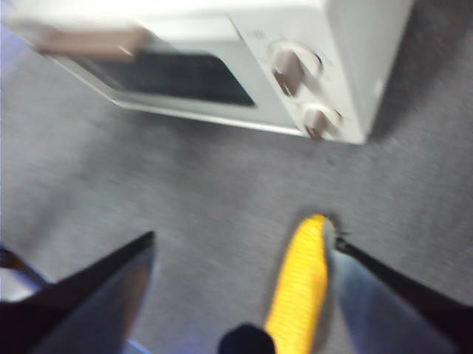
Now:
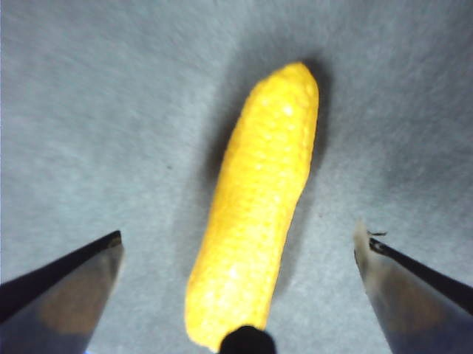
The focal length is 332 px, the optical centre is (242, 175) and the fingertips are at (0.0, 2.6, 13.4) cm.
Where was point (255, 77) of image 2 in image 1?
[303, 222]
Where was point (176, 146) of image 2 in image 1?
[265, 258]
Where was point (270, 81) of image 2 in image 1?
[306, 221]
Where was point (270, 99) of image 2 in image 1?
[306, 228]
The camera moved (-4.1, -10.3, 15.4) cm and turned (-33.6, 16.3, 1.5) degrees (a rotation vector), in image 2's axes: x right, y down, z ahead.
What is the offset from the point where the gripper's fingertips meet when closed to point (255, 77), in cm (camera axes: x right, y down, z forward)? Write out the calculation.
In image 1: (303, 222)
Lens distortion: small
Without the rotation = (303, 222) rotated by (33.6, -16.3, -1.5) degrees = (205, 15)
Shift in y = 15 - 77 = -62 px
Pixels from centre = 15 - 175 = -160 px
Depth = (focal length * move down - pixels from centre * move ahead) / shift = (332 * (-10.3) - (-160) * 15.4) / (-62) = (-3419.6 - (-2464)) / (-62) = -955.6 / (-62) = 15.4 cm
Right of the camera = (x - centre x) * depth / focal length = (255 - 242) * 15.4 / 332 = 0.6 cm
Down from the camera = (y - centre y) * depth / focal length = (77 - 175) * 15.4 / 332 = -4.5 cm
Offset = (right, down, depth) - fingertips = (0.6, -4.5, 15.4) - (0.0, 2.6, 13.4) = (0.6, -7.1, 2.0) cm
Between the fingers? no
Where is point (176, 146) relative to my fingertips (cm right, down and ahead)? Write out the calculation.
In image 1: (265, 258)
Lens distortion: small
Without the rotation = (265, 258) rotated by (33.6, -16.3, -1.5) degrees = (165, 56)
Shift in y = 56 - 146 = -90 px
Pixels from centre = 56 - 175 = -119 px
Depth = (focal length * move down - pixels from centre * move ahead) / shift = (332 * (-10.3) - (-119) * 15.4) / (-90) = (-3419.6 - (-1832.6)) / (-90) = -1587 / (-90) = 17.6 cm
Right of the camera = (x - centre x) * depth / focal length = (176 - 242) * 17.6 / 332 = -3.5 cm
Down from the camera = (y - centre y) * depth / focal length = (146 - 175) * 17.6 / 332 = -1.5 cm
Offset = (right, down, depth) - fingertips = (-3.5, -1.5, 17.6) - (0.0, 2.6, 13.4) = (-3.5, -4.1, 4.2) cm
Between the fingers? no
